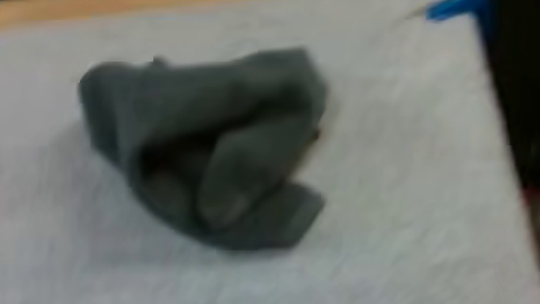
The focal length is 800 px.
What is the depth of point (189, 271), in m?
0.527
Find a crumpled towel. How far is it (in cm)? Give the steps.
Pixel: (205, 144)
Edges: (108, 160), (309, 146)
Apparent size = √((309 - 108)² + (160 - 146)²) = 201 px
Real size ≈ 14.2 cm
Depth = focal length · real size / apparent size = 800 · 14.2 / 201 = 56.5 cm
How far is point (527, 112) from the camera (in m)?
1.225
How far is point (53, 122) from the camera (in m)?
0.611
